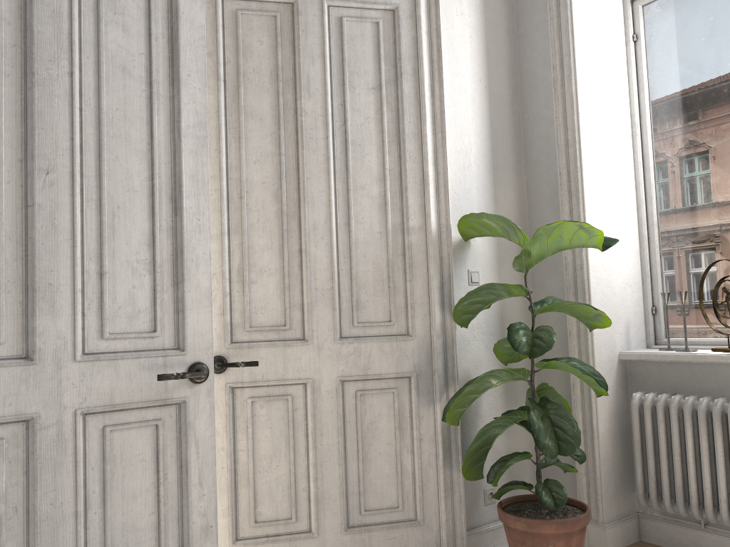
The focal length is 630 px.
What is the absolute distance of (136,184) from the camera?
2268 millimetres

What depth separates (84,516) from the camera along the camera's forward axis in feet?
6.84

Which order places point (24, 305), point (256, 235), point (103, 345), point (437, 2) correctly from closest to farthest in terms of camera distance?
point (24, 305)
point (103, 345)
point (256, 235)
point (437, 2)

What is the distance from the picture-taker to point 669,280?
3.31 metres

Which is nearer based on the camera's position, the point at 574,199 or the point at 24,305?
the point at 24,305

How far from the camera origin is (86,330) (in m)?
2.13

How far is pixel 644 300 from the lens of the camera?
3369mm

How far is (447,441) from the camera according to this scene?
297 cm

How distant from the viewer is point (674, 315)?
10.8 ft

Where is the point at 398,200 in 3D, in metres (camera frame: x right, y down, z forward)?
(0.16, -0.37, 3.02)

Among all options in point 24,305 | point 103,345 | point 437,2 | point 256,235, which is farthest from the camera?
point 437,2

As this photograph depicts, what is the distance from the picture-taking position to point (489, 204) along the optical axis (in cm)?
327

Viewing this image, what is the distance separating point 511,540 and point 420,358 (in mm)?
870

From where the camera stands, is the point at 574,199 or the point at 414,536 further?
the point at 574,199

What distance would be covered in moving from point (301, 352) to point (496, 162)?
1.44m

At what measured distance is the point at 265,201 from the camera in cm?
288

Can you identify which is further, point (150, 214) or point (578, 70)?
point (578, 70)

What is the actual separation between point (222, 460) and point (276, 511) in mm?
337

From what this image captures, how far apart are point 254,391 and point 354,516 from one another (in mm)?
728

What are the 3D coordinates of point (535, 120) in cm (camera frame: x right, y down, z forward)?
(91, -85, 339)

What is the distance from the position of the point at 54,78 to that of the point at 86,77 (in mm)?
111

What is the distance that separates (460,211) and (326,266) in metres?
0.75

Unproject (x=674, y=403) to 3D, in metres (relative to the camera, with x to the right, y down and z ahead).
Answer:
(1.40, 0.56, 2.86)
